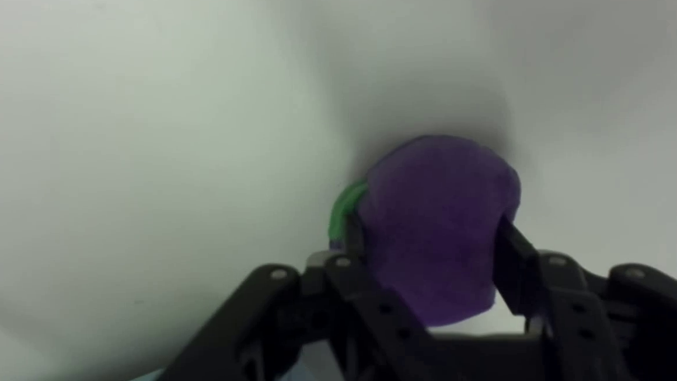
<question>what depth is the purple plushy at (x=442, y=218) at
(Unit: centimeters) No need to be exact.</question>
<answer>approximately 15 centimeters</answer>
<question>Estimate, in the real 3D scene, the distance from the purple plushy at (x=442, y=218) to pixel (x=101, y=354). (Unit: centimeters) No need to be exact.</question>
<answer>approximately 21 centimeters</answer>
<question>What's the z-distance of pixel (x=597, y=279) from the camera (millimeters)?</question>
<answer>approximately 125 millimeters</answer>
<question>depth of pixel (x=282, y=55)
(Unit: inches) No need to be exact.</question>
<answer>approximately 7 inches</answer>
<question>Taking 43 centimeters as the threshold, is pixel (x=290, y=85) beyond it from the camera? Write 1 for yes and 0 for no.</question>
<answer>0</answer>
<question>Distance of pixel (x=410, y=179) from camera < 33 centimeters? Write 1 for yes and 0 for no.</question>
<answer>1</answer>
